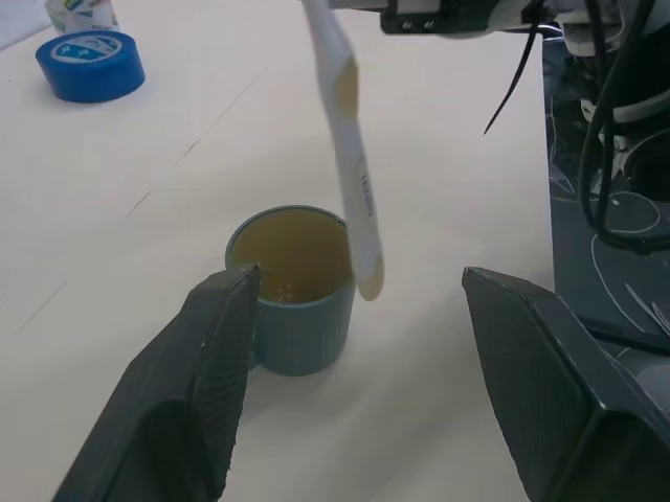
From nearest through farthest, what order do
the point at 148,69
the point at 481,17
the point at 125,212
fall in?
the point at 481,17
the point at 125,212
the point at 148,69

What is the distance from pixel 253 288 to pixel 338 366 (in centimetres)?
19.9

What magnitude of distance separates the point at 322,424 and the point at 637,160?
26.1cm

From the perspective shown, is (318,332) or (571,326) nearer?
(571,326)

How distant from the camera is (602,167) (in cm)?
27.0

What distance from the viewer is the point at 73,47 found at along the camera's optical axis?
466mm

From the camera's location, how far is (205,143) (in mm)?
435

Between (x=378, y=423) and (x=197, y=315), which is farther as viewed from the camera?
(x=378, y=423)

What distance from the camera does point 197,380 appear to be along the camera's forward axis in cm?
6.1

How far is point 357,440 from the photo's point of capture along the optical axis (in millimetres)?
248

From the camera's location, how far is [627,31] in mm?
206

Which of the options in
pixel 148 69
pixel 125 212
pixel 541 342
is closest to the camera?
pixel 541 342

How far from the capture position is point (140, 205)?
14.63 inches

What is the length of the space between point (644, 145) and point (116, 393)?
311 mm

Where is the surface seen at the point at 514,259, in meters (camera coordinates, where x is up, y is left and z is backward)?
(-0.006, -0.153, -0.348)

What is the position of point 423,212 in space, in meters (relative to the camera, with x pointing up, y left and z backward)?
(0.037, -0.082, -0.383)

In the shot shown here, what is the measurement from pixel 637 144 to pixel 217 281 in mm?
285

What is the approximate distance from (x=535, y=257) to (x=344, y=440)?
22.3cm

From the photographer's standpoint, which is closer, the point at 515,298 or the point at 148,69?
the point at 515,298

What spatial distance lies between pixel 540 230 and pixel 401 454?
0.790 feet

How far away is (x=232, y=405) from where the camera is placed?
0.075 m

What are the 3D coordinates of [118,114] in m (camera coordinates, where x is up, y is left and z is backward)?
(0.158, 0.246, -0.466)

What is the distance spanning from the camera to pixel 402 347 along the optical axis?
288mm
